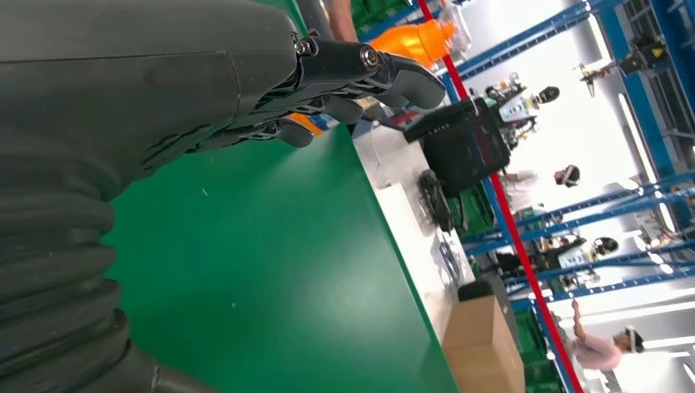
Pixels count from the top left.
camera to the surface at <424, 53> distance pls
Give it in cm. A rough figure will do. 48cm
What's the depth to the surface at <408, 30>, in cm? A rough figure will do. 47cm
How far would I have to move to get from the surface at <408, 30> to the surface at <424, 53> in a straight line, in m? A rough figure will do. 0.04m
